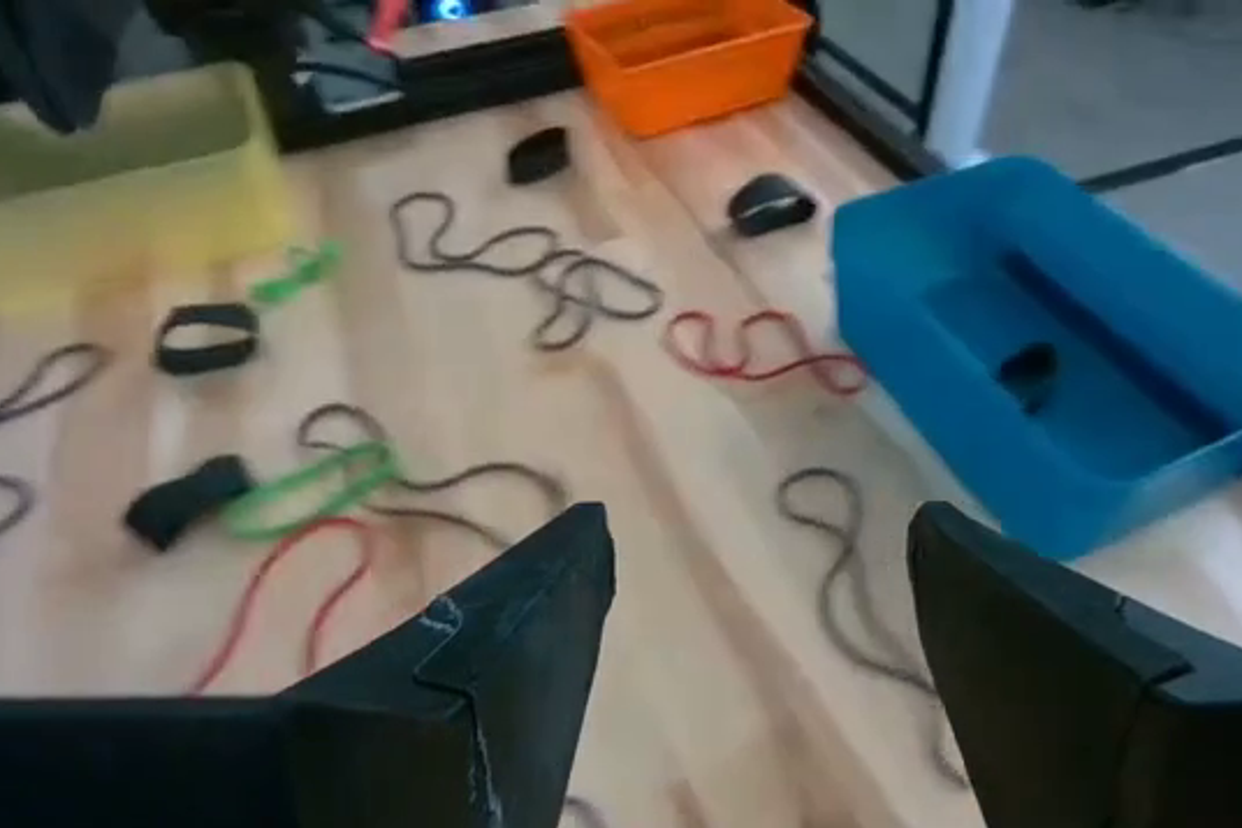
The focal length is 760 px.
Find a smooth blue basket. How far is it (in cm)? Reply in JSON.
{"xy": [990, 265], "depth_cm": 41.9}
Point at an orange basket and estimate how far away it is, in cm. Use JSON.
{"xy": [687, 59], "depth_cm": 50.0}
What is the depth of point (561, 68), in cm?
58.4
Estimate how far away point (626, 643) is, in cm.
28.5
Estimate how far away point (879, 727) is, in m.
0.26
